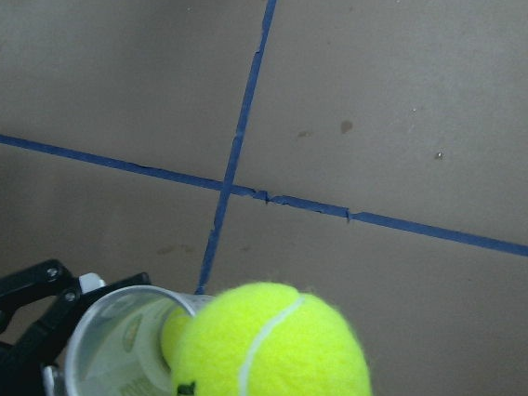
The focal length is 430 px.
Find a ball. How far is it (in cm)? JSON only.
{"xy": [266, 349], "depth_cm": 13.0}
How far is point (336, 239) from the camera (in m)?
0.422
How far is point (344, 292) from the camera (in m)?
0.409
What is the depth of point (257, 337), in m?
0.132
